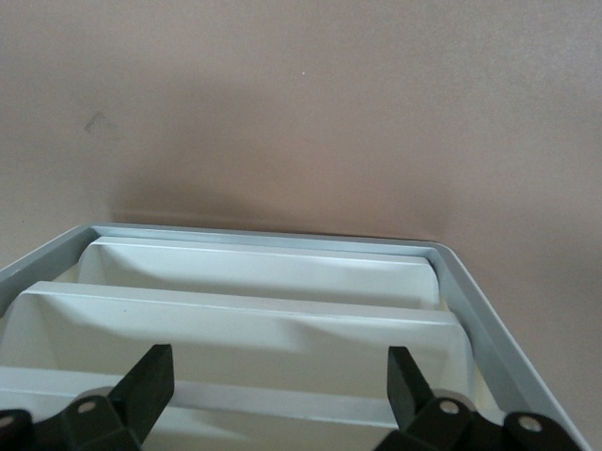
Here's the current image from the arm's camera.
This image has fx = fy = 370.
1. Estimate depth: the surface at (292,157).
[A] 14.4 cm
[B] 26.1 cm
B
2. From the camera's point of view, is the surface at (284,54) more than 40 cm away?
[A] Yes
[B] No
B
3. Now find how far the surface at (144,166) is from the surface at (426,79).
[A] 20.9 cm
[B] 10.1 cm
A
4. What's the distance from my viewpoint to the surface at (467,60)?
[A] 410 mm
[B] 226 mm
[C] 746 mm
B
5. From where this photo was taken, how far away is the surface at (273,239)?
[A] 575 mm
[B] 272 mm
B
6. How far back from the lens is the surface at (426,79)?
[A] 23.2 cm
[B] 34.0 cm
A
